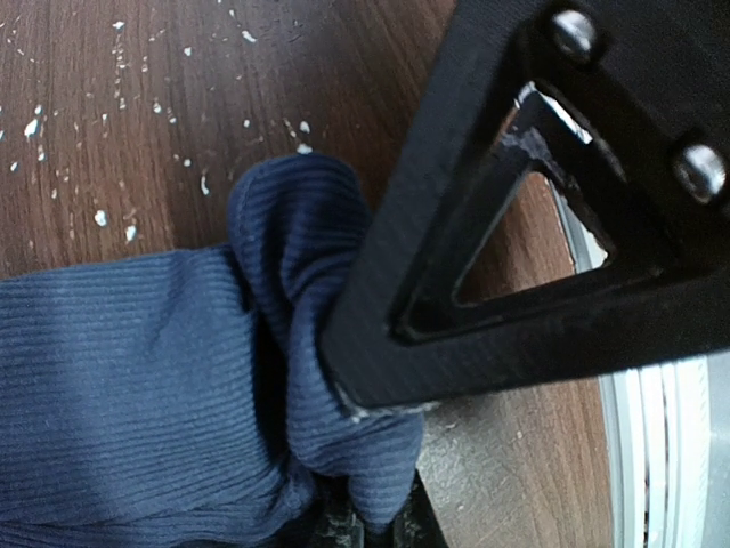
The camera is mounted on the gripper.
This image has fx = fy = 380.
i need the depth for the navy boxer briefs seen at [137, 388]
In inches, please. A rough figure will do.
The camera sees the navy boxer briefs seen at [137, 388] at a depth of 3 in.
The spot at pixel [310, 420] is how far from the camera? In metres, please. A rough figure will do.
The spot at pixel [310, 420] has a depth from the camera of 0.07 m.
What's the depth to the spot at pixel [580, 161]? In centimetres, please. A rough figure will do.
From where the picture was taken, the spot at pixel [580, 161] is about 9 cm away.
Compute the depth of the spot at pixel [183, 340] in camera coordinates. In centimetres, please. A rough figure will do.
Measured from the camera, the spot at pixel [183, 340] is 8 cm away.
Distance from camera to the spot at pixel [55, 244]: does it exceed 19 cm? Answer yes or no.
no
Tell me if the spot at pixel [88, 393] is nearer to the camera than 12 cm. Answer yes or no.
yes
